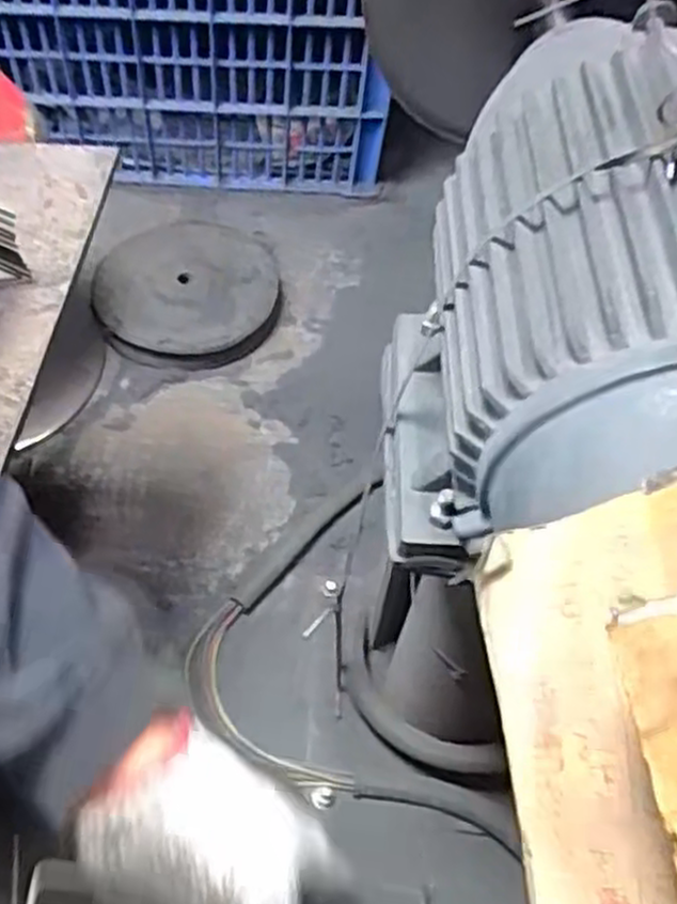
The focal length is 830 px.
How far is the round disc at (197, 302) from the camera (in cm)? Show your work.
Opposite edges: (91, 292), (282, 292)
Physical span ≈ 30.1 cm
Span in the image = 282 - 91 = 191 px
Distance = focal length * physical span / span in the image = 830 * 30.1 / 191 = 130.8 cm
